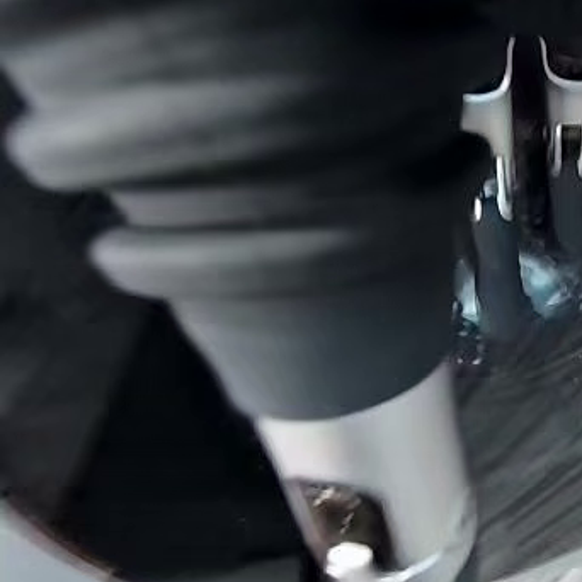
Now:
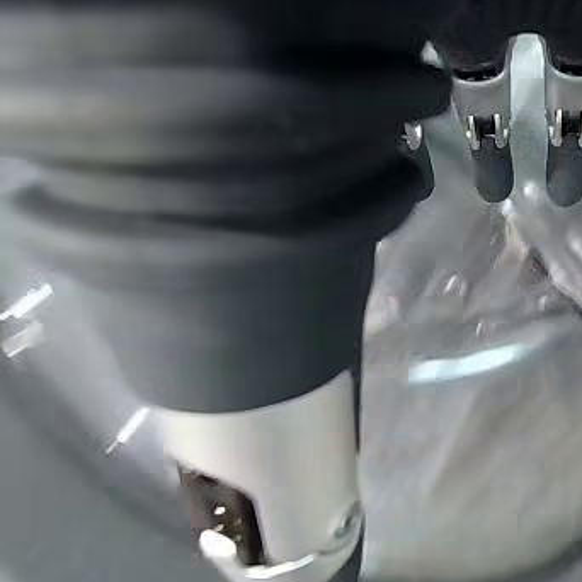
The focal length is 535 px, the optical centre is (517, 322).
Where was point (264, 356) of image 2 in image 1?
on the gripper
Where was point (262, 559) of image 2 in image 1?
on the gripper
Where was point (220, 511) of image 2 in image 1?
on the gripper
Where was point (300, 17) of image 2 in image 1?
on the gripper
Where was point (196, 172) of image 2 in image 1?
on the gripper
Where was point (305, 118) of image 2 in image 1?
on the gripper
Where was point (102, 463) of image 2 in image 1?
out of view
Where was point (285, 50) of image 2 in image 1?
on the gripper
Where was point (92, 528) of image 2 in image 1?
out of view
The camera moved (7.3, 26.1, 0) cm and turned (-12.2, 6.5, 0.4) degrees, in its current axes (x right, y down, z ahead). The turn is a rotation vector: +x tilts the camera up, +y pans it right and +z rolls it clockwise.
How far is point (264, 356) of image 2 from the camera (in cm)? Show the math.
Match in image 1: it moves with the camera, so can't triangulate
Depth: about 6.2 cm
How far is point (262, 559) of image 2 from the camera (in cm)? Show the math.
Match in image 1: it moves with the camera, so can't triangulate
Depth: about 7.5 cm
